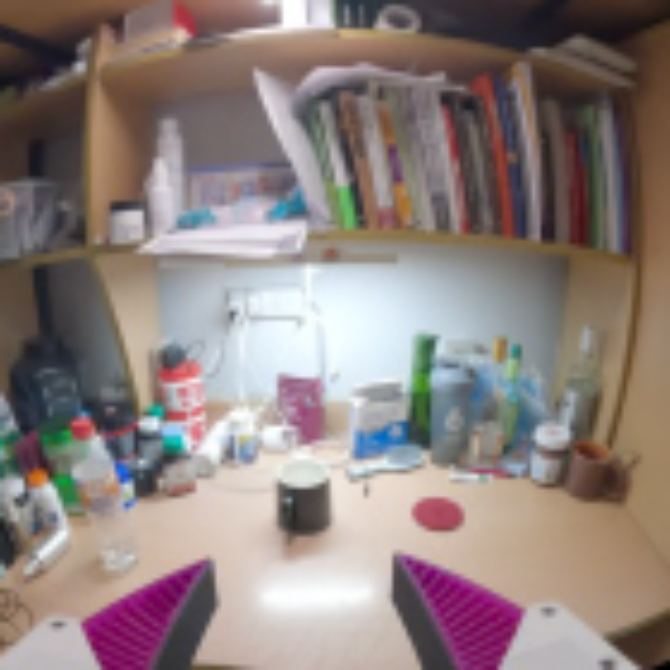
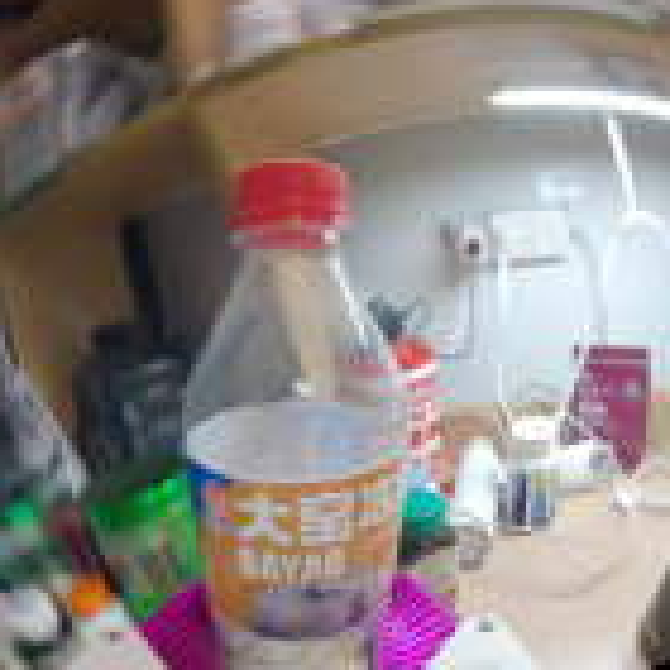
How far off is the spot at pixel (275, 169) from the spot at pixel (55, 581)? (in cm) 44.0
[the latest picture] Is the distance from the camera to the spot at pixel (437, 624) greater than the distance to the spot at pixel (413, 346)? No
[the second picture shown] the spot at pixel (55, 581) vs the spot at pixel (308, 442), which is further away spot at pixel (55, 581)
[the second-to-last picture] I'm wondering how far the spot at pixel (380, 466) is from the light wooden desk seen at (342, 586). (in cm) 33.1
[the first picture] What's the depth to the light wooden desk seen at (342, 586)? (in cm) 51.8
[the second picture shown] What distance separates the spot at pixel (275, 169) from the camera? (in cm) 8.4
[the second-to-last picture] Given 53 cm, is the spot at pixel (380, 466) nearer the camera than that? No
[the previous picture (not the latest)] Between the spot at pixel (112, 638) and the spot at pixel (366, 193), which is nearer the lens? spot at pixel (112, 638)
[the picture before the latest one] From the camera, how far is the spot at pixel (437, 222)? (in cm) 66.1
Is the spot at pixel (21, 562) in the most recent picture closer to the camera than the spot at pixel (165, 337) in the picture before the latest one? Yes
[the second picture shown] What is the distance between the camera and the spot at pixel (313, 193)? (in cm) 8.5
